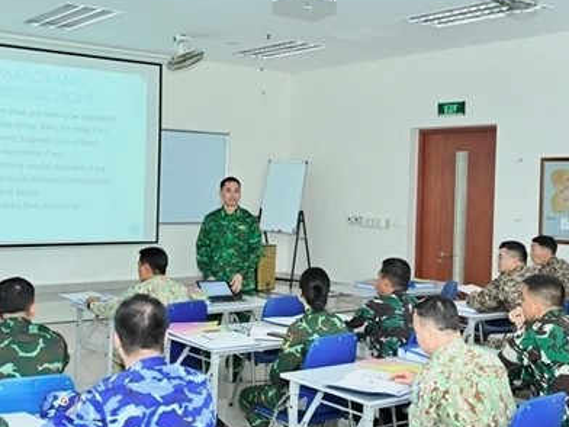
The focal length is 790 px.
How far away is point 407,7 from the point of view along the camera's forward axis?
729cm

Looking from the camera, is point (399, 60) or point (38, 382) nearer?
point (38, 382)

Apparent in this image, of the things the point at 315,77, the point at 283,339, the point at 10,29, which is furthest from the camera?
the point at 315,77

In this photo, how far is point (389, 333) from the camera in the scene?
461cm

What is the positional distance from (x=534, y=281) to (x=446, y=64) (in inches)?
233

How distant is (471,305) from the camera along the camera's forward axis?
6.23 m

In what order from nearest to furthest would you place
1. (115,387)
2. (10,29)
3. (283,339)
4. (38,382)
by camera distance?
(115,387)
(38,382)
(283,339)
(10,29)

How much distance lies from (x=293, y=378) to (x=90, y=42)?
6.48 meters

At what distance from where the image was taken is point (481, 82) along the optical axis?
351 inches

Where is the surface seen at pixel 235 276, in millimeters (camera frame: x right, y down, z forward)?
(-388, 500, 6224)

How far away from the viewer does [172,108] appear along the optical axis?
1009cm

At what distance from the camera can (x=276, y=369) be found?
4.11m

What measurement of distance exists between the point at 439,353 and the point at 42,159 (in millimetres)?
6565

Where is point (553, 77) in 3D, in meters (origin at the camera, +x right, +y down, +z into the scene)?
(2.70, -1.37, 8.28)

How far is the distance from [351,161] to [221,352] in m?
6.45

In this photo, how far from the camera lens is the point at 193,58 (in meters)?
8.09

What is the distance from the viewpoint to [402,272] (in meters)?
4.78

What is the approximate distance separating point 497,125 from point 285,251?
374 centimetres

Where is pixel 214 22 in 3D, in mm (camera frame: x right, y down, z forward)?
(-717, -1927, 7976)

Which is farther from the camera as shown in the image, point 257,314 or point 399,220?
point 399,220

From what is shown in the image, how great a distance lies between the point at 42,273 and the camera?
9.08m

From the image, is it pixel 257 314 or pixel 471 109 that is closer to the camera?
pixel 257 314

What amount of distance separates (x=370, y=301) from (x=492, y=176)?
15.5 feet
